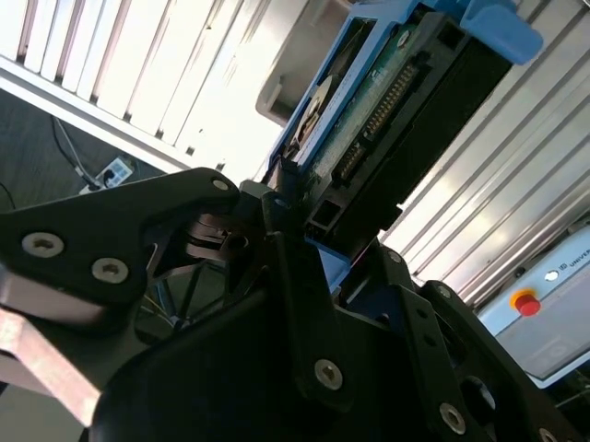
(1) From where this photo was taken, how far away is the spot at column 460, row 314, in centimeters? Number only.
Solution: 11.6
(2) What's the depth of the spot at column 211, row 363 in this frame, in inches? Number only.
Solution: 2.6
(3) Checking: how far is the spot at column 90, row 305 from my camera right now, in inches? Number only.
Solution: 2.5
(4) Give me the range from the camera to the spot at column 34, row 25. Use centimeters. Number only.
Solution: 37.5
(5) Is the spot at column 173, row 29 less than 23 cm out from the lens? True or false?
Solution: false
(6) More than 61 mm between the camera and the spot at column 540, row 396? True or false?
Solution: true
